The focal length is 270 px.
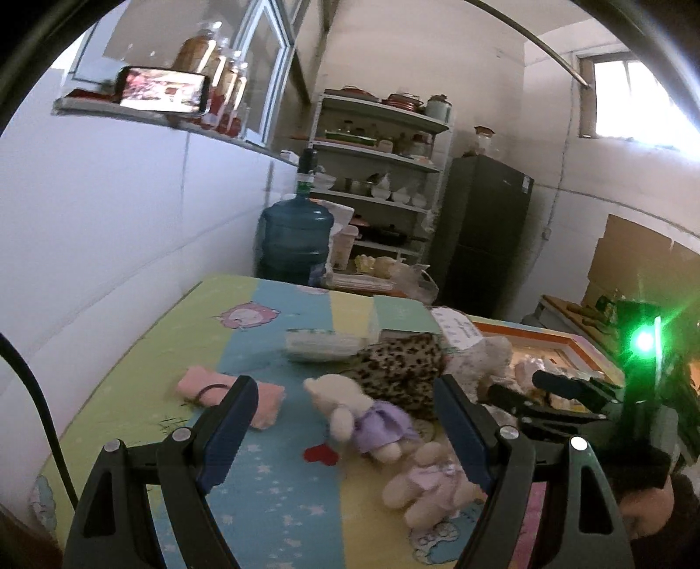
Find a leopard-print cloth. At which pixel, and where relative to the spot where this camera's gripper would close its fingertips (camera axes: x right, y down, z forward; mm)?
[398,372], offset (47, 26, 107)

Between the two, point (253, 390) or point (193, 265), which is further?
point (193, 265)

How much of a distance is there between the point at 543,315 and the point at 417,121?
1636 millimetres

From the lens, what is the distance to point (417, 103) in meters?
1.57

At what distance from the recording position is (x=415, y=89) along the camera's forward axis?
1722mm

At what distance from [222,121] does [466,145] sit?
233.7cm

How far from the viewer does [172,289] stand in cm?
36.2

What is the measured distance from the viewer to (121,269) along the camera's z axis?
0.22 metres

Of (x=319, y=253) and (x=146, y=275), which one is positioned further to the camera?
(x=319, y=253)

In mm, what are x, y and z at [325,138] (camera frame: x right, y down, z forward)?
(-158, -1210, 1664)

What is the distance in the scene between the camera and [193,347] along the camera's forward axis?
0.28 m

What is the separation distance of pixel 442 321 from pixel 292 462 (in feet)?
0.78

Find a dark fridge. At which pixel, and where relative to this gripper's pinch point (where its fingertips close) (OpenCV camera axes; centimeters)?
(481, 232), offset (100.3, -58.7, 165.4)

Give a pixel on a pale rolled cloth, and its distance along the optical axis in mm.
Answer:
(319, 345), 264 mm

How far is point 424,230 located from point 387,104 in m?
1.05

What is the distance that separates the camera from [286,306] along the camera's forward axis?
0.41 meters

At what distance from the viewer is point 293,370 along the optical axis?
0.28m

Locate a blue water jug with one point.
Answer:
(295, 236)

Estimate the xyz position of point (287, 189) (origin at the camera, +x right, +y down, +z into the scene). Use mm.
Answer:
(-310, -600, 1275)

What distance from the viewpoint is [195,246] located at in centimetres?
42.7

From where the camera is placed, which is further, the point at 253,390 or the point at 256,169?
the point at 256,169

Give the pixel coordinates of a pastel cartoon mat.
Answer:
[284,503]

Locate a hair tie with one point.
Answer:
(211, 386)
